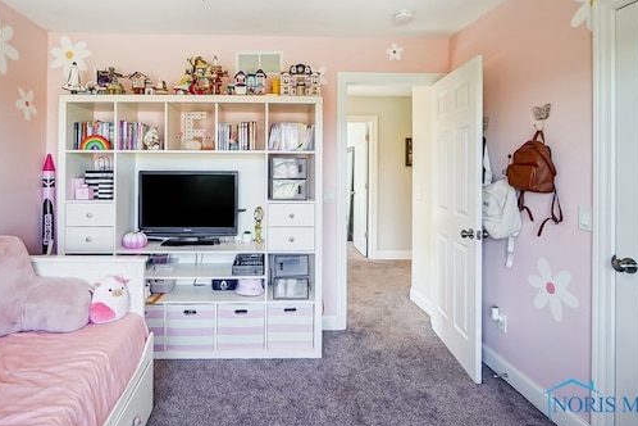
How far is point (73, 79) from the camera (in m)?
2.42
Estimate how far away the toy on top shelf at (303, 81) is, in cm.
245.3
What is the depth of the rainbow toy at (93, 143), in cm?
241.6
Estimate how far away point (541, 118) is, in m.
1.85
